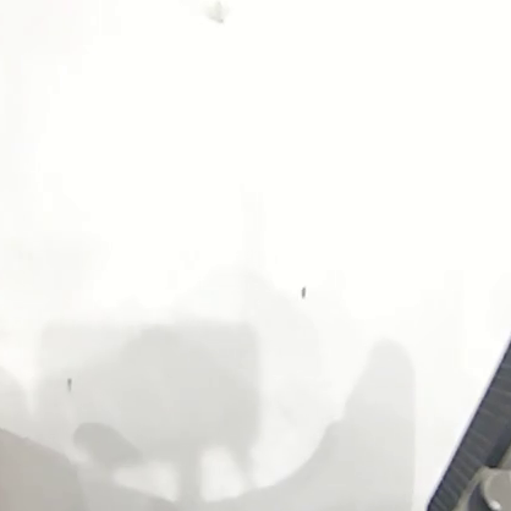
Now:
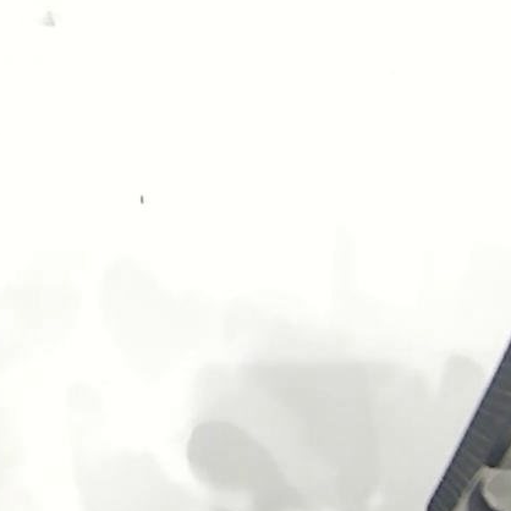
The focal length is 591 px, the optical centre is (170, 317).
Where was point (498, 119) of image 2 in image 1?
out of view
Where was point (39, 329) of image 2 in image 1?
[148, 406]
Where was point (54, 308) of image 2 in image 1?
[172, 386]
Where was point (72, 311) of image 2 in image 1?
[195, 396]
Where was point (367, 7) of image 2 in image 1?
out of view
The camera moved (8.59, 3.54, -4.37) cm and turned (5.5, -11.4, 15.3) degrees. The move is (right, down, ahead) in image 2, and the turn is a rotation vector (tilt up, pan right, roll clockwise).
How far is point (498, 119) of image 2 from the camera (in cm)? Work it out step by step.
Match in image 1: out of view, so can't triangulate
Depth ≈ 18.4 cm
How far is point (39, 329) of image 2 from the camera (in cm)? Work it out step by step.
Match in image 1: (148, 406)
Lens distortion: small
Corrected for the turn = (148, 406) rotated by (-5.5, 11.4, -15.3) degrees = (299, 453)
Parallax in x = 299 − 39 = 260 px
Pixels from centre = 299 − 170 = 129 px
Depth = (focal length × move right − pixels from centre × move ahead) / parallax = (591 × 8.59 − 129 × (-4.37)) / 260 = (5076.69 − (-563.73)) / 260 = 5640.42 / 260 = 21.7 cm
